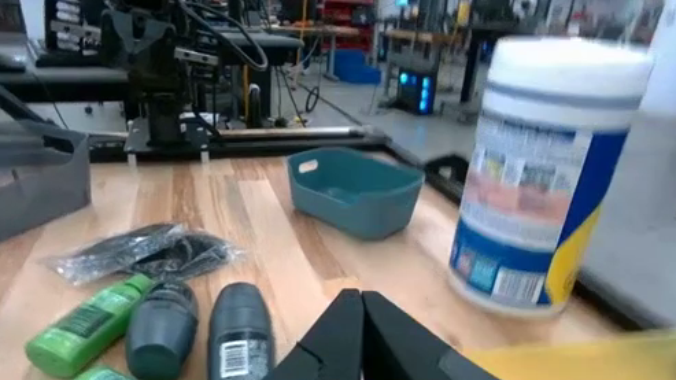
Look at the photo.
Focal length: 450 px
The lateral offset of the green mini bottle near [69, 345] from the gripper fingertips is 172 millimetres to the left.
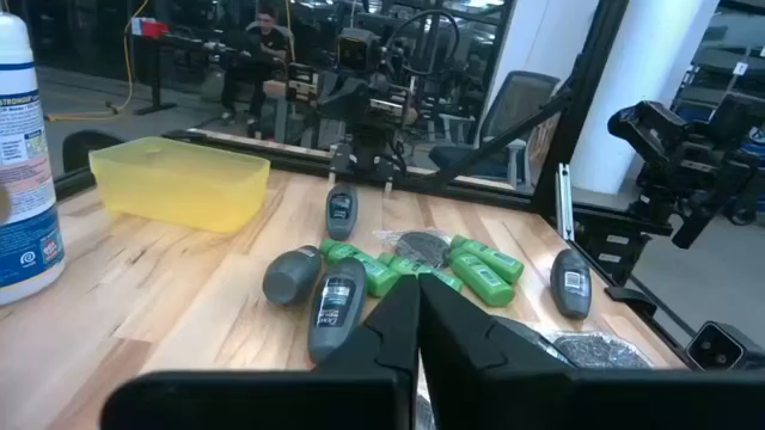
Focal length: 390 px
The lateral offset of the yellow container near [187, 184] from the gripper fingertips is 240 millimetres to the left.
